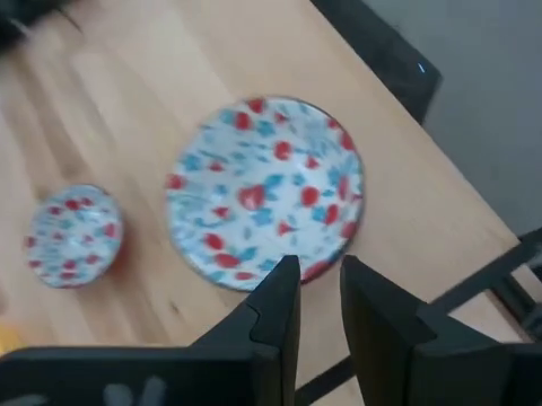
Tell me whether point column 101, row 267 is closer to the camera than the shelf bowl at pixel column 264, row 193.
no
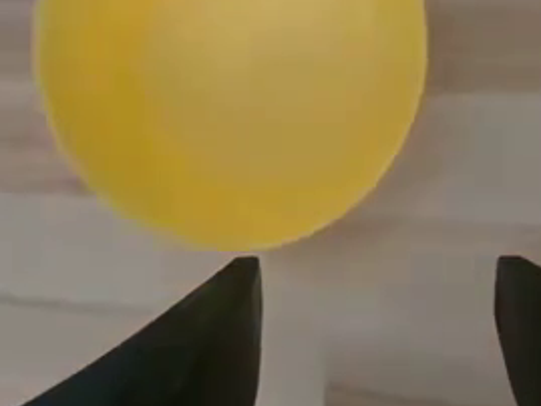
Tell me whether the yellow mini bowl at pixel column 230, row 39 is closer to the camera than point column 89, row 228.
yes
